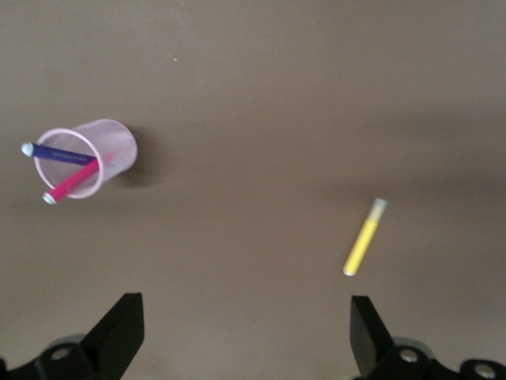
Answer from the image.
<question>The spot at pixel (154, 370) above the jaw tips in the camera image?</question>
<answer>Nope.</answer>
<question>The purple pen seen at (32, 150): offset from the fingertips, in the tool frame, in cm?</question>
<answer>27.3 left; 6.0 up; 25.9 forward</answer>
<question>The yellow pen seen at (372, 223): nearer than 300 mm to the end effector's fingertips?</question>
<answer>Nope.</answer>
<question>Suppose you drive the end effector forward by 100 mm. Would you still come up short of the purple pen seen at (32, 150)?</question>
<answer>Yep.</answer>
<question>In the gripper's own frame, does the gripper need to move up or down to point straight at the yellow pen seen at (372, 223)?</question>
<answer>down</answer>
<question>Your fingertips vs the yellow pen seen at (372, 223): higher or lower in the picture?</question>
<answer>Lower.</answer>
